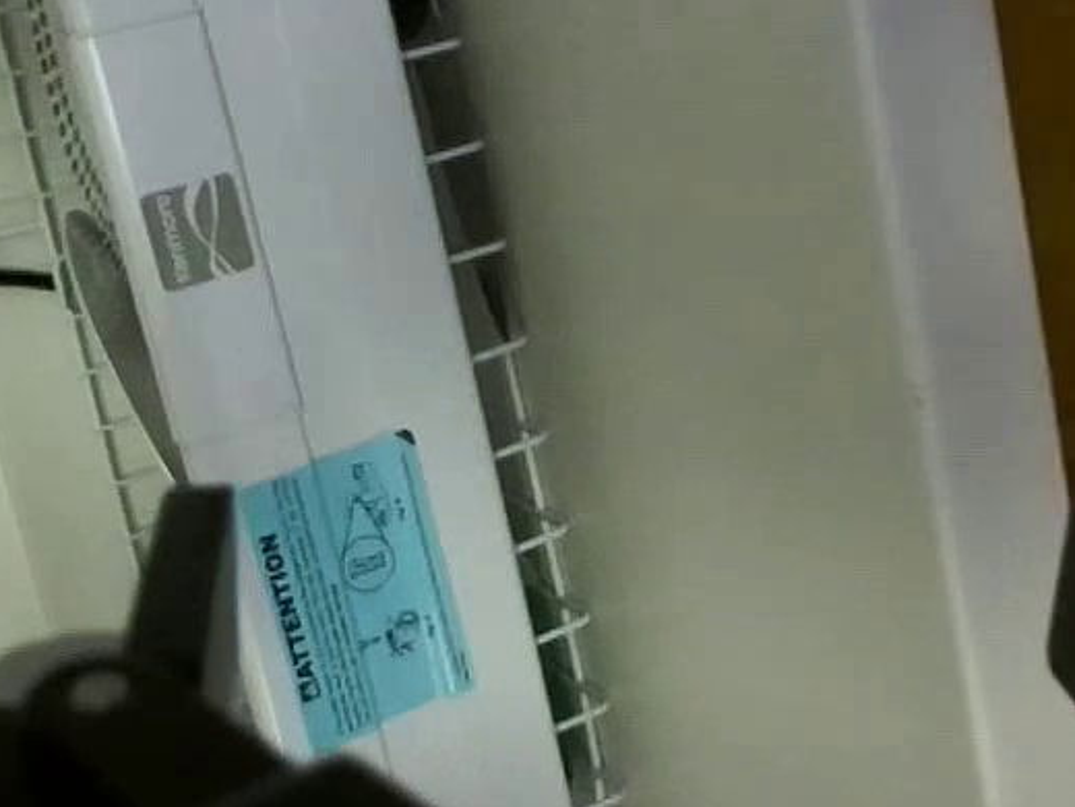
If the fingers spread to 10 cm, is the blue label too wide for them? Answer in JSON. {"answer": false}
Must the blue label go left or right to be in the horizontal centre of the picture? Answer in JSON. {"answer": "right"}
